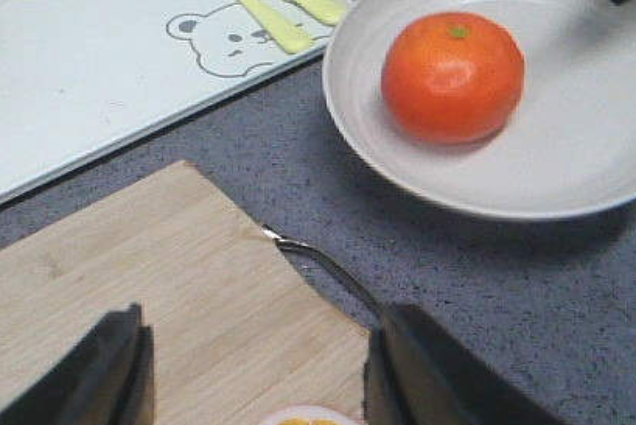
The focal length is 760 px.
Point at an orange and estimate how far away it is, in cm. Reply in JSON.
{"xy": [451, 77], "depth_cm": 39.6}
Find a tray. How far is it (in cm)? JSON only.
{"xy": [73, 58], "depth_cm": 53.6}
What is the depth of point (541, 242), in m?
0.410
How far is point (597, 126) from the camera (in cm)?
41.8
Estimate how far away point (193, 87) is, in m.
0.509
